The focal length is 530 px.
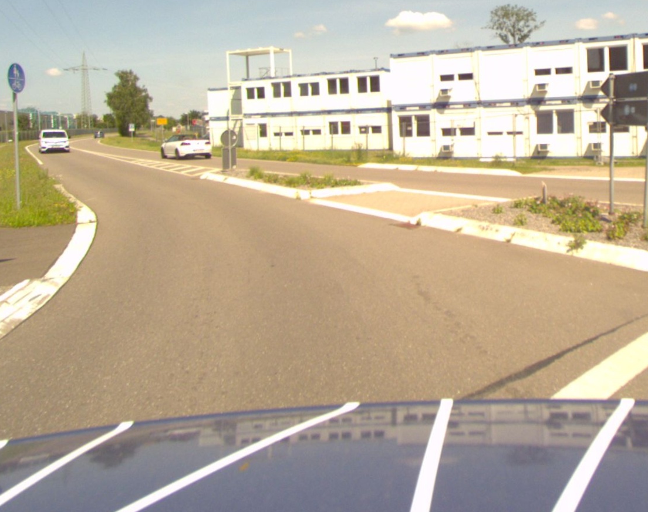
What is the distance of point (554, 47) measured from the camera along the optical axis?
71.6ft

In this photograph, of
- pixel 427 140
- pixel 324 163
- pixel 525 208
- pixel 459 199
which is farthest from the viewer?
pixel 427 140

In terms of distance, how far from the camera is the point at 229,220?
10.8m

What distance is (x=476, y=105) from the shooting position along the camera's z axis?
2471 cm

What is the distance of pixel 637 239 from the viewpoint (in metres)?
6.07

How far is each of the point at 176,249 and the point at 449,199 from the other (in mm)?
5909

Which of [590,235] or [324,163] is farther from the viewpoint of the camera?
[324,163]

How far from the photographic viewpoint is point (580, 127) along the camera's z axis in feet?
72.4

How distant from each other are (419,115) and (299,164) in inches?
266

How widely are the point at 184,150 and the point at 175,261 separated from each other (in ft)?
77.2

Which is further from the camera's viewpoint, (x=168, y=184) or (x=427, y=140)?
(x=427, y=140)

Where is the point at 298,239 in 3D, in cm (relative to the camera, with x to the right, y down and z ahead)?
(-33, -27, 857)

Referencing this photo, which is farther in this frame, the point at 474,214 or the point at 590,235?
the point at 474,214

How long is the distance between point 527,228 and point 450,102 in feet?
64.8

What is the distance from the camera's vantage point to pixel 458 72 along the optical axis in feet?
81.5

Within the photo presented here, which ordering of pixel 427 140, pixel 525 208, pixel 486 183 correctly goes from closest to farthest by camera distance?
pixel 525 208 → pixel 486 183 → pixel 427 140

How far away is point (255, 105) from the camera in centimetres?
4116

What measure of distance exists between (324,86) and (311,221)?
29.4 meters

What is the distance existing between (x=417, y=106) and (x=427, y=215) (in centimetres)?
1828

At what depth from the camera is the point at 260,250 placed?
804cm

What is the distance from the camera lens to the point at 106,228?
1064 centimetres

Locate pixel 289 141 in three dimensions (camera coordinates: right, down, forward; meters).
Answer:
(-2.44, -8.34, 40.21)

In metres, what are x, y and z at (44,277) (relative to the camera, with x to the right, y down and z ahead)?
(-3.20, 0.15, 7.52)
